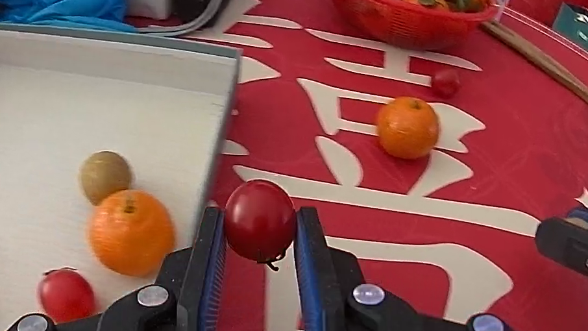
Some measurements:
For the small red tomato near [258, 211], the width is 2 centimetres.
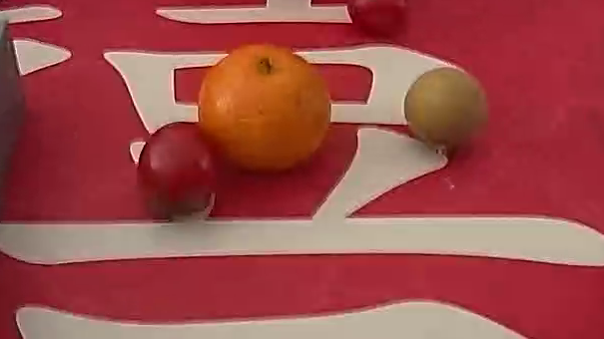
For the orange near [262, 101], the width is 4 centimetres.
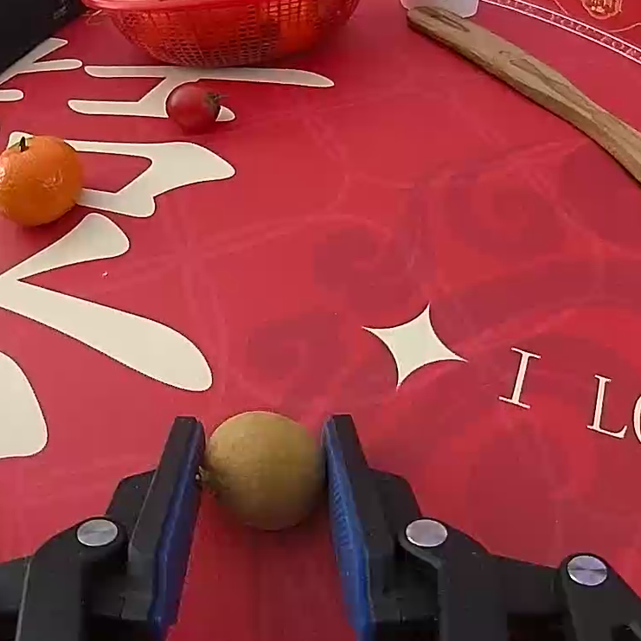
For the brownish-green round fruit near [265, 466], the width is 3 centimetres.
